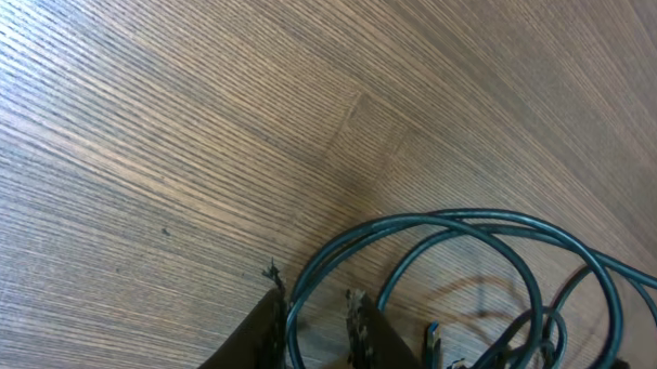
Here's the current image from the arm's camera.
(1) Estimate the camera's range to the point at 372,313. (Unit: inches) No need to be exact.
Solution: 3 in
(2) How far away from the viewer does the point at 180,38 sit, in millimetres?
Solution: 151 mm
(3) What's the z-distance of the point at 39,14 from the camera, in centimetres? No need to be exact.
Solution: 13 cm
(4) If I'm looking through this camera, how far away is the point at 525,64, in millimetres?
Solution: 239 mm
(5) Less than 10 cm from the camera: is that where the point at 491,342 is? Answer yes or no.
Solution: No
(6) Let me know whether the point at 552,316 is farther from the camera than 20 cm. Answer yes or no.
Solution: Yes
